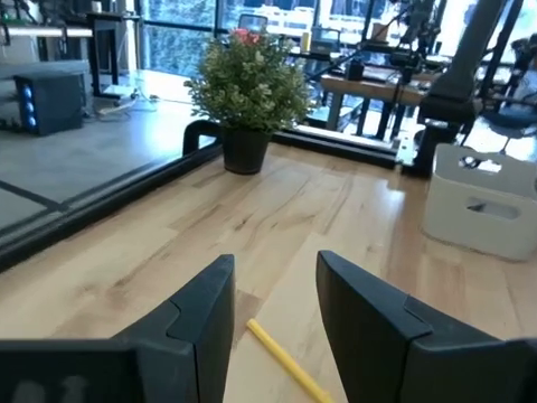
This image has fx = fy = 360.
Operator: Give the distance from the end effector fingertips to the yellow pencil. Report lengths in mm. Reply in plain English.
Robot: Right now, the yellow pencil is 214 mm from the gripper tips.
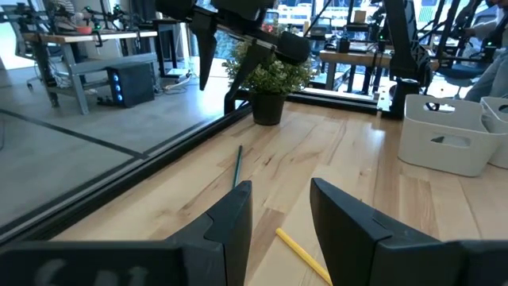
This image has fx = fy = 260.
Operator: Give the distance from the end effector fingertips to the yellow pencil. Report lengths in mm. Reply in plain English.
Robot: Right now, the yellow pencil is 203 mm from the gripper tips.
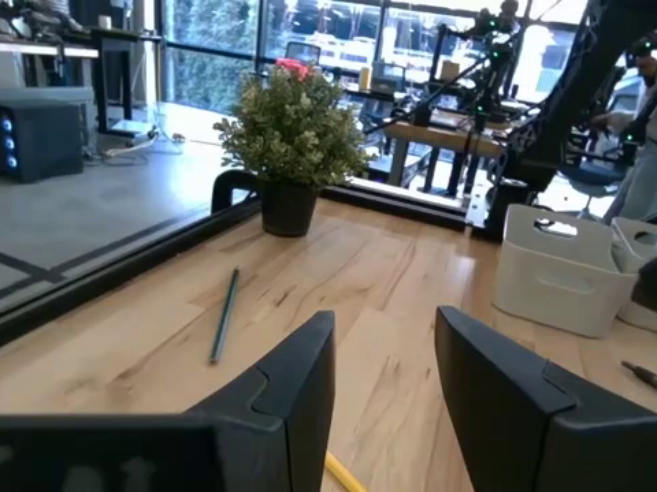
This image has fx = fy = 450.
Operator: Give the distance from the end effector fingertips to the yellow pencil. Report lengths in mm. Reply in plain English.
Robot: Right now, the yellow pencil is 209 mm from the gripper tips.
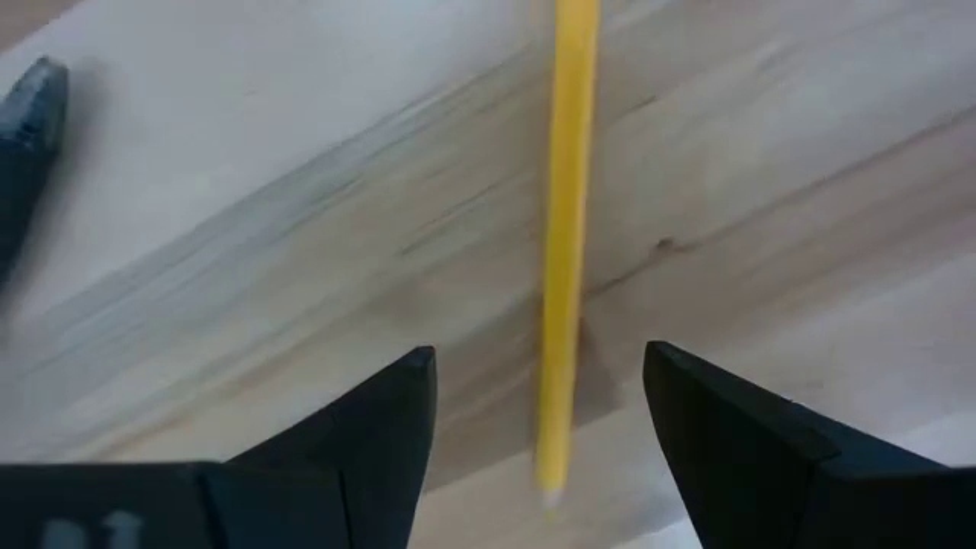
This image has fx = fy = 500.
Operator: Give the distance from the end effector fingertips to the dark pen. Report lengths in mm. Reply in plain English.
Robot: Right now, the dark pen is 112 mm from the gripper tips.
